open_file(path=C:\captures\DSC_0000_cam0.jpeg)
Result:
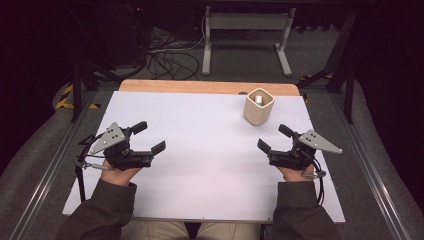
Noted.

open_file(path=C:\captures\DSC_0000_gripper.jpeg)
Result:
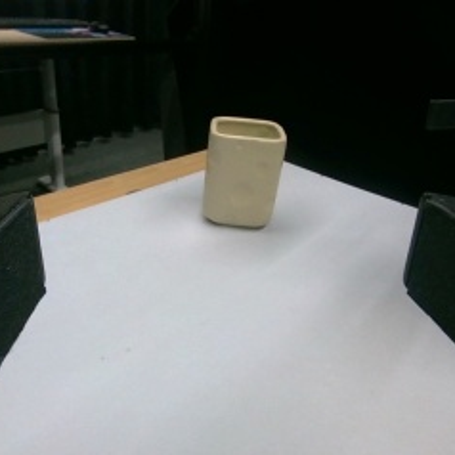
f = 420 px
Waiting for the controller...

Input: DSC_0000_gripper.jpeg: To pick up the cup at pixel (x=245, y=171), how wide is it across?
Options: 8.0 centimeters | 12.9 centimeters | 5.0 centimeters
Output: 8.0 centimeters
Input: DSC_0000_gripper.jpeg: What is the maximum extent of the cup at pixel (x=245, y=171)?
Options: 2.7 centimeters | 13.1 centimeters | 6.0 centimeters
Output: 13.1 centimeters
